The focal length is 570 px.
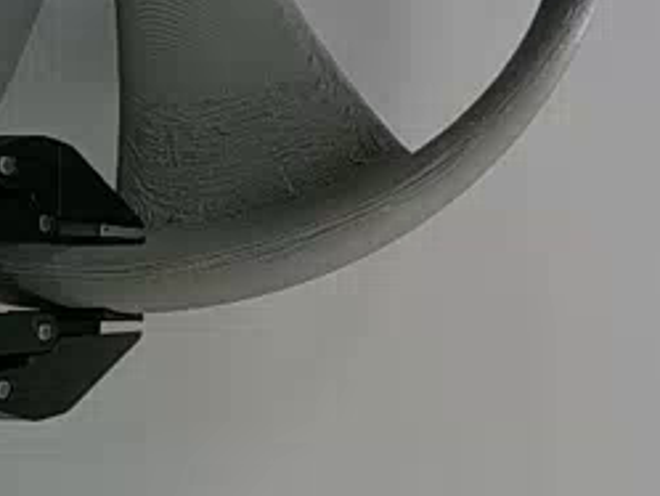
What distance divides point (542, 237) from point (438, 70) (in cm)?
9.6

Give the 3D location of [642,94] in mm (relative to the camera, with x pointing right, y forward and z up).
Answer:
(156, 278, 77)

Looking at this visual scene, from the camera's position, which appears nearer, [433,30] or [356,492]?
[356,492]

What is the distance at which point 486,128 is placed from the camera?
0.456ft

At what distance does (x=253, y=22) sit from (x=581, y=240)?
0.616 feet

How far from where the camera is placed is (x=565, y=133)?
0.905 feet

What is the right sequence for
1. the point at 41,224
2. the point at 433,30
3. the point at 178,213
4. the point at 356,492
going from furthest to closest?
the point at 433,30 > the point at 356,492 > the point at 178,213 > the point at 41,224

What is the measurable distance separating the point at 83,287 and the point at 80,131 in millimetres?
180

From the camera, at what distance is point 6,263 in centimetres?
12.3

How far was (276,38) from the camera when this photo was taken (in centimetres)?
15.8

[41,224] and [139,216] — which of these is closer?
[41,224]

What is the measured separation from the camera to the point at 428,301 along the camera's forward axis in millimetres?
265

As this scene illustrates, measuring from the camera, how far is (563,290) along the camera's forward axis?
0.26 metres

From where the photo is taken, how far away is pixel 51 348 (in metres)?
0.12

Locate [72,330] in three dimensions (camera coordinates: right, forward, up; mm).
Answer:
(-56, 129, -18)

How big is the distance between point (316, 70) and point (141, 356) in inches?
6.59

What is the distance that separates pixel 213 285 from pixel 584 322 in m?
0.20

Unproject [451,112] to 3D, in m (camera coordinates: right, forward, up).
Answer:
(0.060, 0.279, 0.066)

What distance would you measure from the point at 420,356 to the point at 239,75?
6.17 inches

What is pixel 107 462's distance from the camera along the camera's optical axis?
0.26 metres

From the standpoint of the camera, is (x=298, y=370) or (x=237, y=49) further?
(x=298, y=370)

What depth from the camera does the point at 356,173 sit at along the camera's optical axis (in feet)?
0.49

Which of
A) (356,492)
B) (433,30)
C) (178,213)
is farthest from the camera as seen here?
(433,30)
